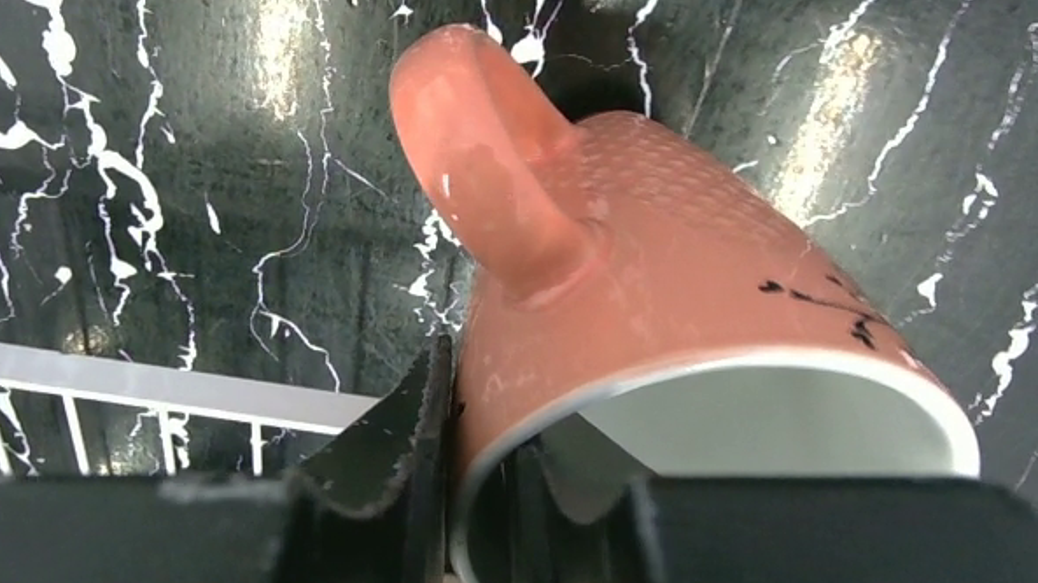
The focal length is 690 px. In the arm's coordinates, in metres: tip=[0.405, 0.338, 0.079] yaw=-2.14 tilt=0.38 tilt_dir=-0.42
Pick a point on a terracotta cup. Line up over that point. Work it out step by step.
Terracotta cup: pixel (659, 316)
Spot straight below the gripper: (476, 355)
Gap right in the picture: about 0.028 m
Gap up in the picture: about 0.038 m
Picture right, in the arm's axes = (cos(yaw), sin(yaw)) = (cos(-2.14), sin(-2.14)) = (-0.539, -0.842)
Picture up, in the arm's axes = (-sin(yaw), cos(yaw)) = (0.842, -0.539)
Move = gap right * picture right + gap up * picture up = 0.028 * (-0.539, -0.842) + 0.038 * (0.842, -0.539) = (0.017, -0.044) m
New position = tip + move = (0.405, 0.338) + (0.017, -0.044) = (0.422, 0.294) m
Distance to move = sqrt(0.017^2 + (-0.044)^2) = 0.047 m
Lined up before the move (within 0.02 m)? 0.047 >= 0.02, so no
